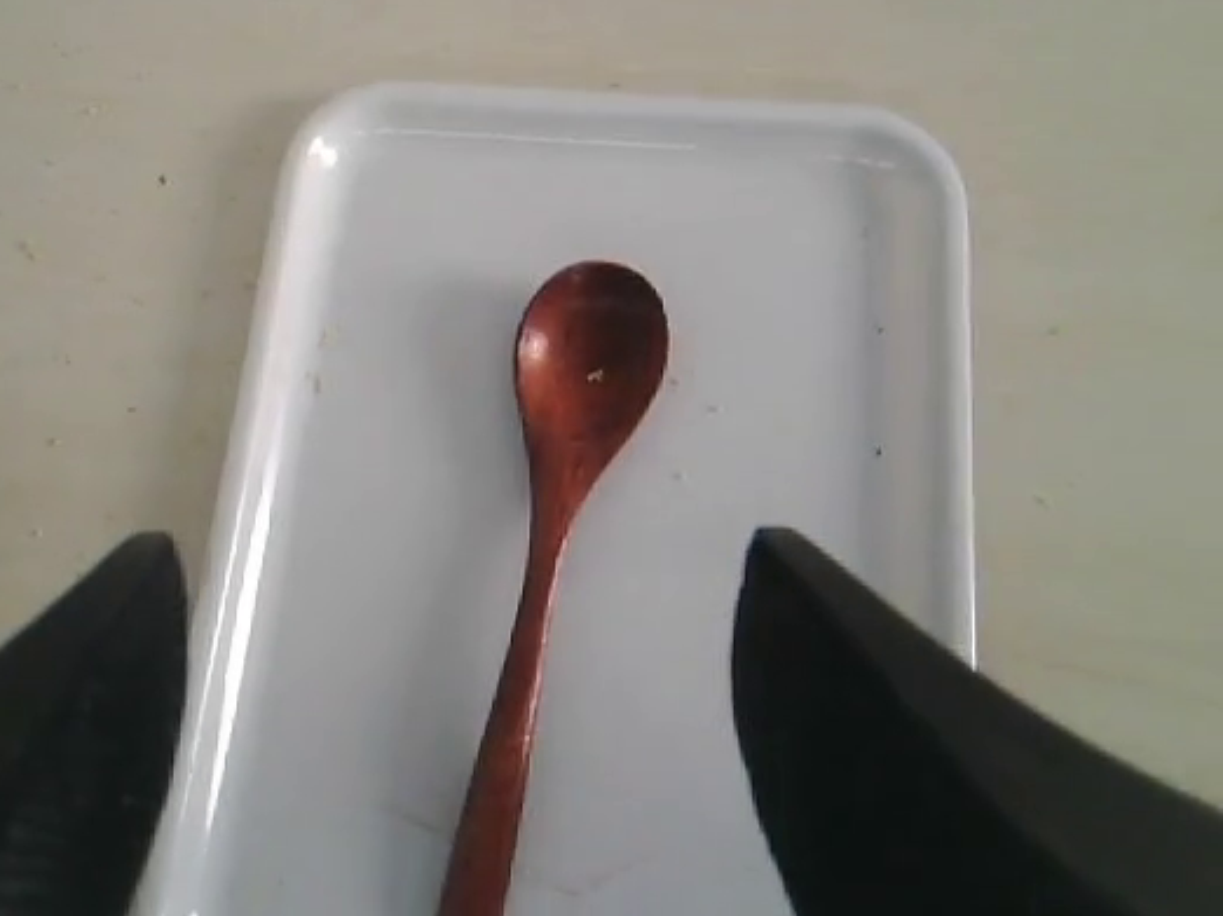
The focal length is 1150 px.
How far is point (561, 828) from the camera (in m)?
0.286
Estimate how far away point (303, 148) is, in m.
0.348
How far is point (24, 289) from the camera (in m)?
0.352
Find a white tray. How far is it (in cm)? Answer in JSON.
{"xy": [404, 268], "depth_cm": 34.3}
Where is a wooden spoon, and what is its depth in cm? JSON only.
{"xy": [577, 383], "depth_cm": 31.4}
